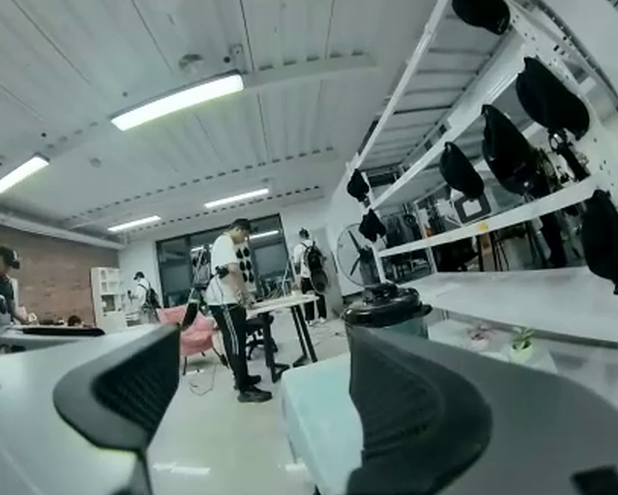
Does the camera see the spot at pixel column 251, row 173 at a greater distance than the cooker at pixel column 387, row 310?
Yes
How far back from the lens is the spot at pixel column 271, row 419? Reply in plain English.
I'd estimate 1.55 m.
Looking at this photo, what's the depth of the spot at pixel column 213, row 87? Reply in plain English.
It's roughly 1.40 m from the lens.
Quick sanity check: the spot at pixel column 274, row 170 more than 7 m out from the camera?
No
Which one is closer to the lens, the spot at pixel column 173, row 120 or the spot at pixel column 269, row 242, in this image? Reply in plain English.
Going with the spot at pixel column 173, row 120.
